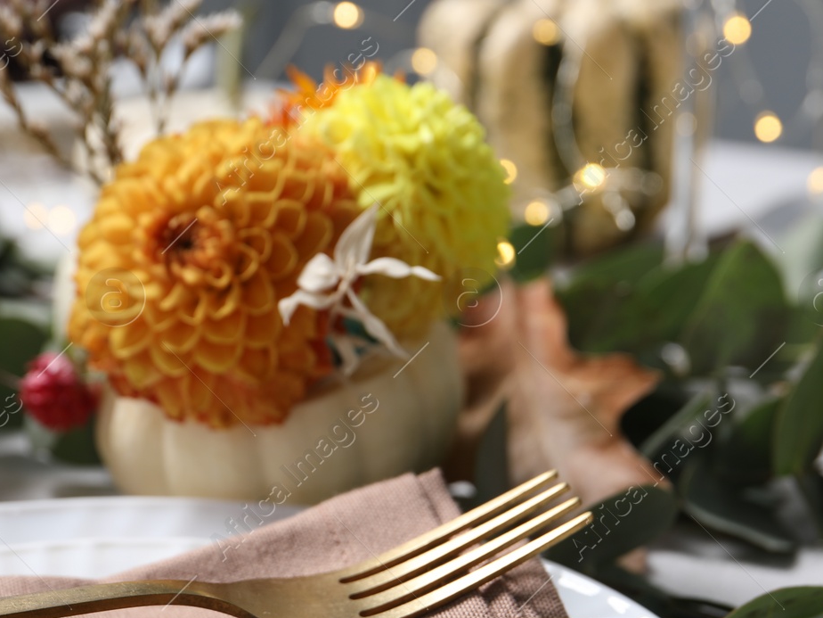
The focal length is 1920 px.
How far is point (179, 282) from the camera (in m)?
0.436
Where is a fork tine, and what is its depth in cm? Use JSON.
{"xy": [462, 559], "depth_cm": 39.1}
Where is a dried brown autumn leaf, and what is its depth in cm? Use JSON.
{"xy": [550, 395], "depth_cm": 48.2}
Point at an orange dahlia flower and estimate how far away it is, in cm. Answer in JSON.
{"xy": [210, 273], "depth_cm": 43.5}
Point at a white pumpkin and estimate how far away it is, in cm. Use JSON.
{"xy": [298, 445], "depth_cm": 45.2}
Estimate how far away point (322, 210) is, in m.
0.445
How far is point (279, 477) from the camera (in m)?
0.456
